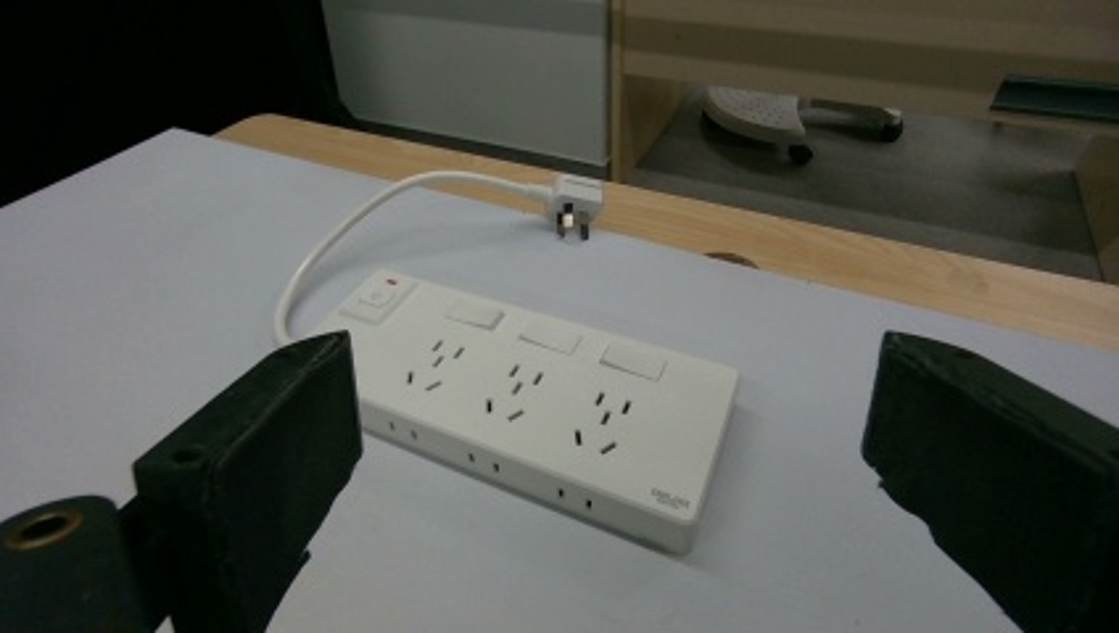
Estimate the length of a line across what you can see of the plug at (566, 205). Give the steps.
True size ≈ 3.6 cm
Opposite edges: (547, 203), (599, 209)
Size in pixels = √((599 − 547)² + (209 − 203)²) = 52 px
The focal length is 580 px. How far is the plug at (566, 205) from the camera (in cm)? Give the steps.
Distance = focal length × true size ÷ size in pixels = 580 × 3.6 ÷ 52 = 40.2 cm
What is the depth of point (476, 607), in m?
0.217
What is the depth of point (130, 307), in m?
0.364
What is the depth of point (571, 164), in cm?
164.6
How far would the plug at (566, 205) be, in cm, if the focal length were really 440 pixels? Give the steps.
Distance = focal length × true size ÷ size in pixels = 440 × 3.6 ÷ 52 = 30.5 cm
